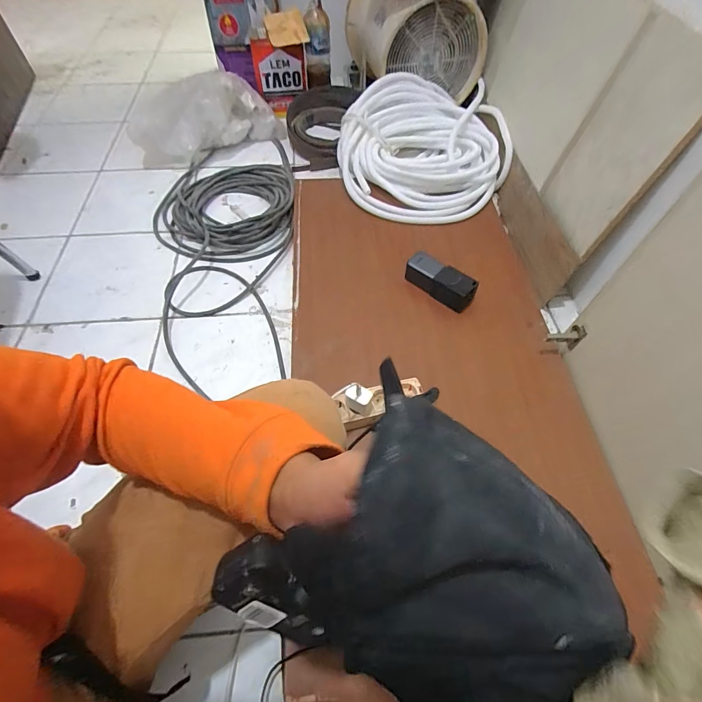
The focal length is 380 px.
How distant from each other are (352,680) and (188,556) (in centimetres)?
31.8

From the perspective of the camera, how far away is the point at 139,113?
129.3cm

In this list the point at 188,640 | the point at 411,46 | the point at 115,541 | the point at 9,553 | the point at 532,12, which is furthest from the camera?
the point at 411,46

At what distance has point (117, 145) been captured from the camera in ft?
4.150

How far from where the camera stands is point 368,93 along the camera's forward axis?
1.166 m

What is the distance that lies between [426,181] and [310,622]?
104.5 centimetres

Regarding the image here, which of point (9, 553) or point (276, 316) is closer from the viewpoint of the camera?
point (9, 553)

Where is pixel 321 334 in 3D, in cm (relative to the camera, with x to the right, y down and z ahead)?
(-6.2, -3.5, 81.3)

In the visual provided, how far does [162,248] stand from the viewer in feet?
3.437

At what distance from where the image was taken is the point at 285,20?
128.5 cm

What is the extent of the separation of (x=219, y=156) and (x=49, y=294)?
685mm

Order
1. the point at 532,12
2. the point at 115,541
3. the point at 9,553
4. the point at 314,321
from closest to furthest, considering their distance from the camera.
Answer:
the point at 9,553 → the point at 115,541 → the point at 314,321 → the point at 532,12

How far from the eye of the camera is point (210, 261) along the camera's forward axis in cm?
100.7

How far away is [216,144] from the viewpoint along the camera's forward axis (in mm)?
1276

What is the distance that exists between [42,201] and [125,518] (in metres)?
1.188

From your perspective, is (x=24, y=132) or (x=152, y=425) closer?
(x=152, y=425)

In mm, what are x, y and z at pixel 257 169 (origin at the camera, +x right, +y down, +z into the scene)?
(-291, -564, 1191)

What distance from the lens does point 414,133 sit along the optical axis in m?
1.210

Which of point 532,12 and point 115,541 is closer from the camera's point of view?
point 115,541

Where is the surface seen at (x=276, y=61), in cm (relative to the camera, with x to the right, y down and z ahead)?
(-25.6, -100.0, 132.3)

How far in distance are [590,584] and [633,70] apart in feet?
3.018

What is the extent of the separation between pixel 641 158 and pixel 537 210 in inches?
9.70

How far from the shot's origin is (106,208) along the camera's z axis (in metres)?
1.151
